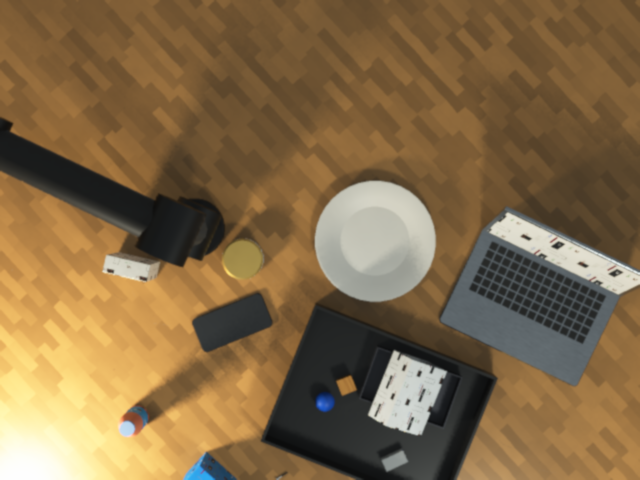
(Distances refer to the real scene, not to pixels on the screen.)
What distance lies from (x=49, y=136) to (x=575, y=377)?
120.4 centimetres

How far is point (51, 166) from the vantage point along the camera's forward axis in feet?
7.745

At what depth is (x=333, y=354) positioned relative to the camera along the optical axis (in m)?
2.790

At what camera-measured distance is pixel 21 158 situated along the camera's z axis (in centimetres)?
236.7

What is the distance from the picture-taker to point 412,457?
2.795 m

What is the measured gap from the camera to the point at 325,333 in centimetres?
278.9

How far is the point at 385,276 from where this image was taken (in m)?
2.784

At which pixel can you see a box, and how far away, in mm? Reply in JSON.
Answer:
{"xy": [131, 266], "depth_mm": 2629}

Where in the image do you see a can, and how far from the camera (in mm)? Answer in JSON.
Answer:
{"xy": [242, 259], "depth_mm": 2754}

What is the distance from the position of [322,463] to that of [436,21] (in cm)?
94.1

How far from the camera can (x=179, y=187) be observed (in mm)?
2786

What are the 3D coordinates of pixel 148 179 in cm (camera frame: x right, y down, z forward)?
(-35.7, -12.6, 278.5)

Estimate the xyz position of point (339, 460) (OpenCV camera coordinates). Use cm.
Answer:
(4.1, 46.1, 279.5)

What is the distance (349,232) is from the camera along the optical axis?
109.59 inches

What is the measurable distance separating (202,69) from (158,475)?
853 mm

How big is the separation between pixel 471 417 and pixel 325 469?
0.324 metres
